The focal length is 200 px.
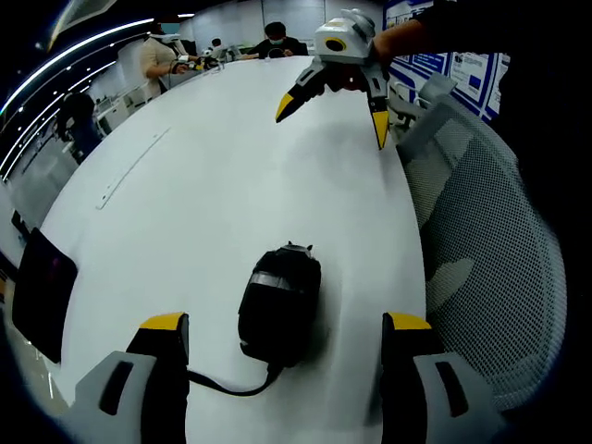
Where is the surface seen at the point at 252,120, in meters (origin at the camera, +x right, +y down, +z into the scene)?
(-0.094, -0.249, 0.417)

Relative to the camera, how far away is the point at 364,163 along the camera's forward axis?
0.304 m

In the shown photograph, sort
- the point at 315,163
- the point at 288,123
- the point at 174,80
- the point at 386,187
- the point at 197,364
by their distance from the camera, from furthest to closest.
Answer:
the point at 174,80 > the point at 288,123 > the point at 315,163 > the point at 386,187 > the point at 197,364

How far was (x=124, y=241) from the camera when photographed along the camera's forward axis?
0.766ft

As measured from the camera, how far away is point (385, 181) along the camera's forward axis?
0.277m

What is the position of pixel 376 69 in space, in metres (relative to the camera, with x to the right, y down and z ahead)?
(0.115, -0.207, 0.182)

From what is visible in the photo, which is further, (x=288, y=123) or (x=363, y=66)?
(x=288, y=123)

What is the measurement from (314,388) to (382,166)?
0.328 meters

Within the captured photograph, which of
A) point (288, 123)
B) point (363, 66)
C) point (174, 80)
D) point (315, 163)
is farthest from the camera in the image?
point (174, 80)

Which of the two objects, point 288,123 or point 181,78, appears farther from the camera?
point 181,78

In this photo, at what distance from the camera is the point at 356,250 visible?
0.714ft

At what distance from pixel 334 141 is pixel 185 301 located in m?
0.353

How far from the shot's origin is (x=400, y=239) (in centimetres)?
22.1

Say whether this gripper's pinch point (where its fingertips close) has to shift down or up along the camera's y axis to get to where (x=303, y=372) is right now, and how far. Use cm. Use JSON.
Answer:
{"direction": "down", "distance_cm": 7.9}

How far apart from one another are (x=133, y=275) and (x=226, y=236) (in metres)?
0.154

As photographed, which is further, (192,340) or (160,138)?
(160,138)

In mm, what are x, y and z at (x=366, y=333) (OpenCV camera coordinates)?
(76, 109, 164)

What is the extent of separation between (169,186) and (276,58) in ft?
5.186

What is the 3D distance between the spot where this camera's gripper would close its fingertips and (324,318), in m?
0.075

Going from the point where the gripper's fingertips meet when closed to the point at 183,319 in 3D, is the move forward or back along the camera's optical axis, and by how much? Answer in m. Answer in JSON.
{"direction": "back", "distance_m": 0.030}

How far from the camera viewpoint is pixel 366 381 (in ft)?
0.444

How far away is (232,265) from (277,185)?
0.433ft

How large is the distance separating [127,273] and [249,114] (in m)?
0.448

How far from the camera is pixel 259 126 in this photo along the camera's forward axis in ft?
1.296

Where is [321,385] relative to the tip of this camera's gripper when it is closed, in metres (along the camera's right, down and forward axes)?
(0.024, 0.091, 0.019)

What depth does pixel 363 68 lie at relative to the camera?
19.0 cm

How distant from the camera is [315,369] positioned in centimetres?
14.5
